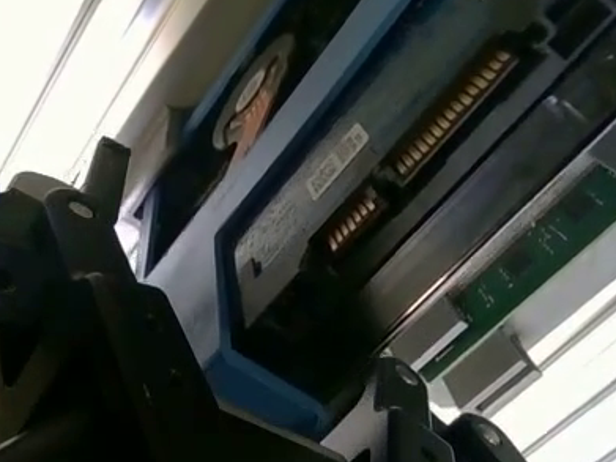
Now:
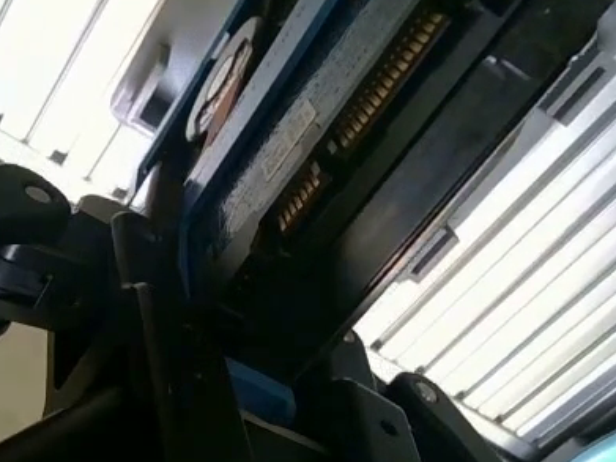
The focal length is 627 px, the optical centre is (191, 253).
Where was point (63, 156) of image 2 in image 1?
hidden
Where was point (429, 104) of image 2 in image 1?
moved
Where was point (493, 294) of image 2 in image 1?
[578, 403]
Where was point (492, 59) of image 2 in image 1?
moved
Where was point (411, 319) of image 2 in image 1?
hidden
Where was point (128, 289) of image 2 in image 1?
on the gripper
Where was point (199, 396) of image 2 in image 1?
on the gripper
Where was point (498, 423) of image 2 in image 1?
out of view
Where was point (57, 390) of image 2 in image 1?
on the gripper
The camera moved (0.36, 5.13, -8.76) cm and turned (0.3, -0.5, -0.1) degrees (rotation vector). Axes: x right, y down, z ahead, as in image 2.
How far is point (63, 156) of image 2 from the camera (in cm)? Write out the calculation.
Match in image 1: hidden, so can't triangulate
Estimated depth ≈ 36.1 cm
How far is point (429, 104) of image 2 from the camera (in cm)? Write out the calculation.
Match in image 1: it moved, so can't triangulate
Estimated depth ≈ 9.8 cm
